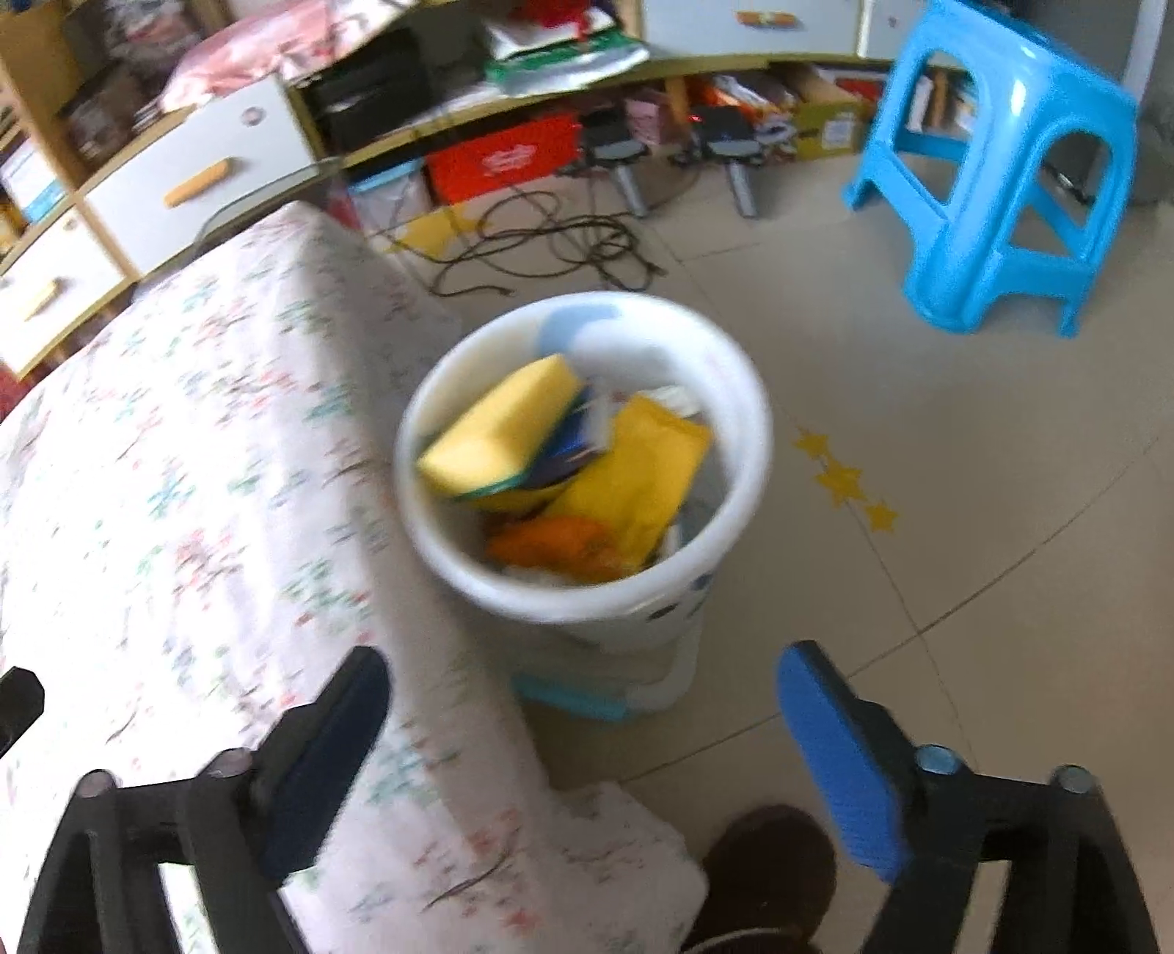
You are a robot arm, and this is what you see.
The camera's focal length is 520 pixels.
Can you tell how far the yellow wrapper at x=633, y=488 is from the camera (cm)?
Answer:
28.2 cm
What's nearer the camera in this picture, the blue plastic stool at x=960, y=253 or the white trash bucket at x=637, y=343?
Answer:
The white trash bucket
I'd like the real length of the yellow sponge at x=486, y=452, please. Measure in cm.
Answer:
9.7 cm
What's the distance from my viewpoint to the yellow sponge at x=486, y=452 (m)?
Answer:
0.233 m
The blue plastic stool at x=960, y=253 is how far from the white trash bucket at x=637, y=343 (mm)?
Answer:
559 mm
